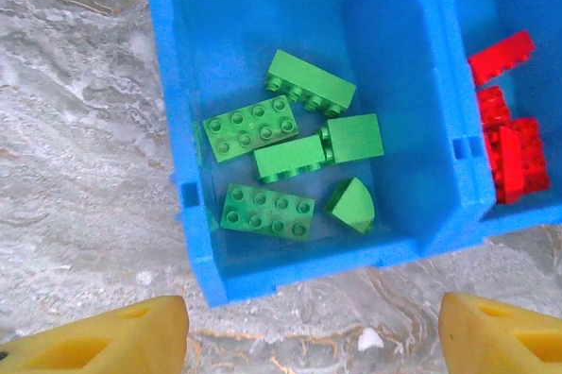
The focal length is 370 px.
Taking the green lego near (x=307, y=83) as reference, does the red lego near (x=508, y=53) lie to the right or left of it in the picture?
right

State whether the green brick near (x=242, y=130) lies to the right or left of the red lego near (x=508, y=53) as seen in the image.
left

Would a 0.41 m forward shift leave the gripper's fingertips beyond the green lego near (x=307, y=83)?
yes

